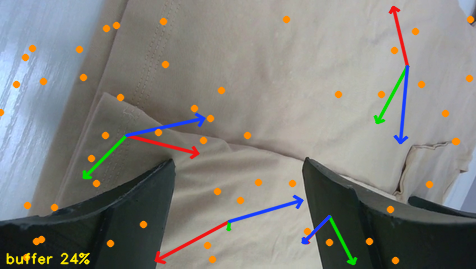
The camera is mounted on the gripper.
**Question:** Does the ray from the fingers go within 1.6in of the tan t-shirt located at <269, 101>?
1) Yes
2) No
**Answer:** 1

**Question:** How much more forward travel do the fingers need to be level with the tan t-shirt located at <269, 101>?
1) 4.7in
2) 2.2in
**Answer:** 2

